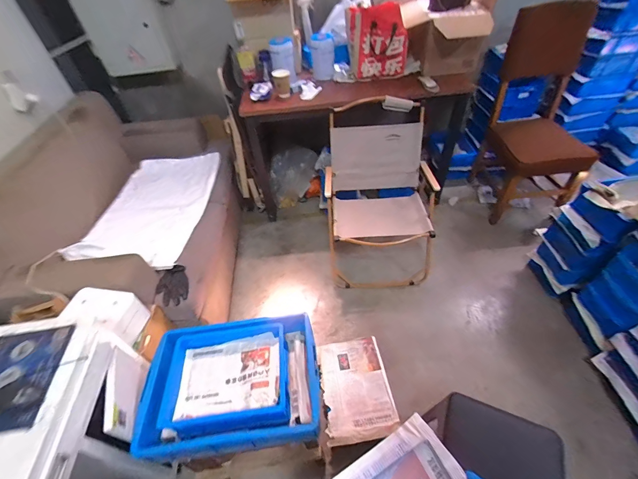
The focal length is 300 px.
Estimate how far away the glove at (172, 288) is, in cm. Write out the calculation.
Endpoints: (175, 264), (175, 306)
Actual size ~ 16.9 cm
Size in the image = 306 - 264 = 42 px
Distance = focal length * actual size / size in the image = 300 * 16.9 / 42 = 120.7 cm
